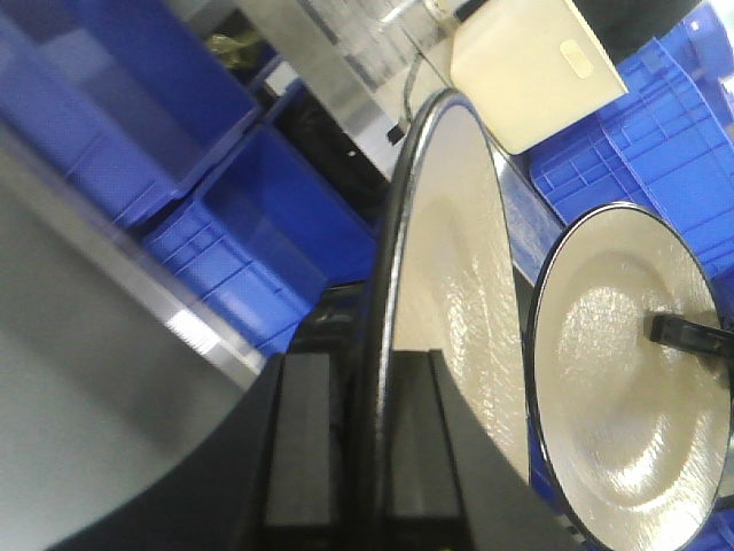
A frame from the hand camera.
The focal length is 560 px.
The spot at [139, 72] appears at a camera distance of 42.4 inches.
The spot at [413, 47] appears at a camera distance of 38.8 inches.
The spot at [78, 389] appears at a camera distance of 43.3 inches.
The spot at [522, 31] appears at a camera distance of 38.8 inches.
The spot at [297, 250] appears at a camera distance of 46.4 inches.
